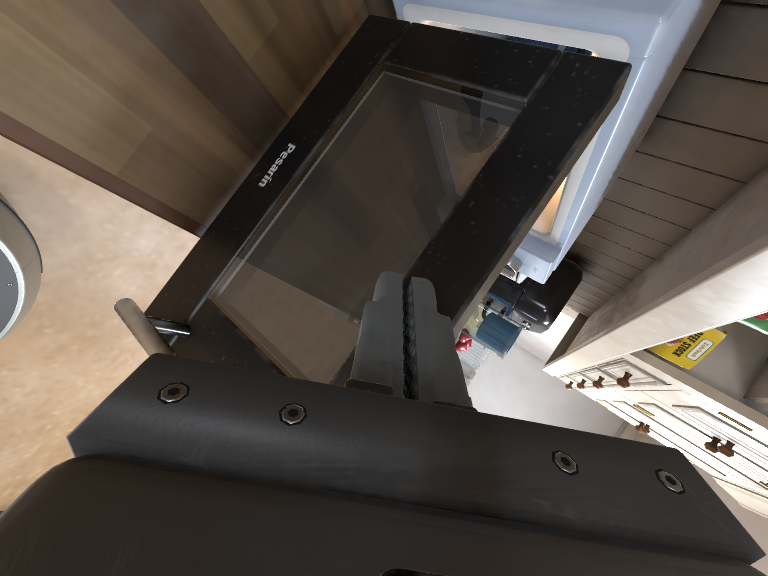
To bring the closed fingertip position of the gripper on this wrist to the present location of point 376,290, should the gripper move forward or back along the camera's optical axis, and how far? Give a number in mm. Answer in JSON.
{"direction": "back", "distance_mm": 19}

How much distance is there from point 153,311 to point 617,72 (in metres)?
0.370

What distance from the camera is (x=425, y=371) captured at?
0.306 feet

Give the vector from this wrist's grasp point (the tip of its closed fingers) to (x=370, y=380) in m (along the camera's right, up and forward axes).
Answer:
(-0.012, -0.022, -0.068)

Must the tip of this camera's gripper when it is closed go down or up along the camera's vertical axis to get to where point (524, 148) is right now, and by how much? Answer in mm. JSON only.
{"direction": "up", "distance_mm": 89}

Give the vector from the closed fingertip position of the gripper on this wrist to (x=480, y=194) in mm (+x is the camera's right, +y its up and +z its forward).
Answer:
(52, 61, 49)

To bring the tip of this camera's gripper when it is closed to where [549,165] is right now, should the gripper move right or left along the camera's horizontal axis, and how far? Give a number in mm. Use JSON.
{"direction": "right", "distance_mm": 90}

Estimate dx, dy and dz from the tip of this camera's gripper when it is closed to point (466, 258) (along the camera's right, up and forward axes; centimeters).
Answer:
(4.0, 2.0, 4.0)

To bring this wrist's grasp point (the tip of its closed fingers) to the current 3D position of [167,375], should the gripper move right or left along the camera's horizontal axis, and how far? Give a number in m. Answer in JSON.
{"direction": "left", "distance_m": 0.048}

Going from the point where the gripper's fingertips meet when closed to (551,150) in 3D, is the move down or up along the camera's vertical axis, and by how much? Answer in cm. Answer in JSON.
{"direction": "up", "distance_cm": 8.5}

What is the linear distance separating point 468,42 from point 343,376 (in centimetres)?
25.6

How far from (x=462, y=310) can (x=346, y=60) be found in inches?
9.53

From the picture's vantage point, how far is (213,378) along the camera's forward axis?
0.198 ft

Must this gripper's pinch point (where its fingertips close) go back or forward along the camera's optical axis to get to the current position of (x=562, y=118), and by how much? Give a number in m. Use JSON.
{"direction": "forward", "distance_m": 0.046}

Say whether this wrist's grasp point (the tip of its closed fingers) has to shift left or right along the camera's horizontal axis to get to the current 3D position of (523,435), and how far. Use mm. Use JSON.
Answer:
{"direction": "right", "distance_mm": 19}

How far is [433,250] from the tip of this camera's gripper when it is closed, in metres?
0.059

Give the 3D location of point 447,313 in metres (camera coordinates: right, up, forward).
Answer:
(0.037, -0.015, 0.187)

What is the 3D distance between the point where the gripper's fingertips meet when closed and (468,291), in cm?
5.3

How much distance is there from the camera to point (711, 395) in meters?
0.603

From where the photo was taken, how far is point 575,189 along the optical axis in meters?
0.368
